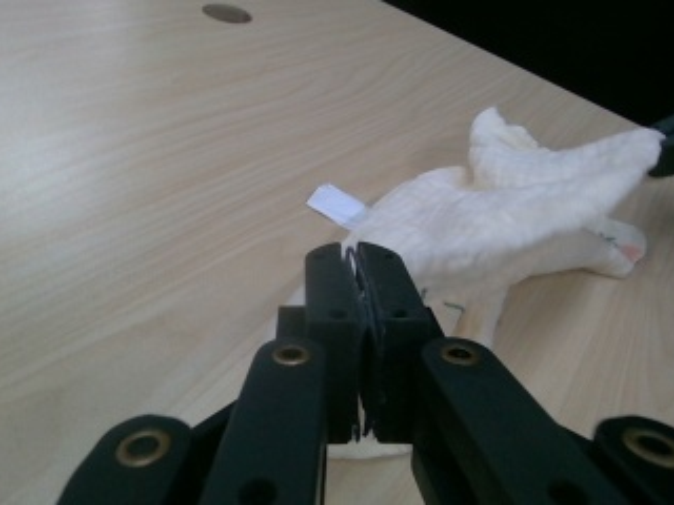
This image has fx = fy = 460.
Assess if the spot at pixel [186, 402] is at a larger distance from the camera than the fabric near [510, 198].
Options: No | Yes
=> No
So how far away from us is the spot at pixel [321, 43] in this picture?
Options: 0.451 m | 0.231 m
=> 0.451 m
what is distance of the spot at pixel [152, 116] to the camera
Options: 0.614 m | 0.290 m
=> 0.290 m
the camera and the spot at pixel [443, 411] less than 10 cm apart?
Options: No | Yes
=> Yes
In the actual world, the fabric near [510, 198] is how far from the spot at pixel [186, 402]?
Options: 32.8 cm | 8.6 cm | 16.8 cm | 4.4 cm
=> 16.8 cm
